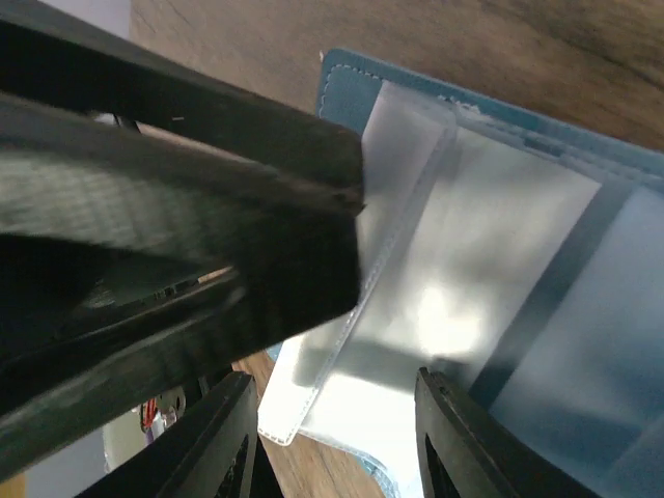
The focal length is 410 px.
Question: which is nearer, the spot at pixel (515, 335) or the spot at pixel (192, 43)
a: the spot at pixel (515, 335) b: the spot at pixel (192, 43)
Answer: a

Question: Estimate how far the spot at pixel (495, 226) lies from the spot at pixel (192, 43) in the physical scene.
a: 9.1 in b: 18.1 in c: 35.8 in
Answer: a

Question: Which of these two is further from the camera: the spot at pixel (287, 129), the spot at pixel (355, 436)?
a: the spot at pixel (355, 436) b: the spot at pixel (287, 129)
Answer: a

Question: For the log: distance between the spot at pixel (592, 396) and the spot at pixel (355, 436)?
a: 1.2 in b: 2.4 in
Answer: b

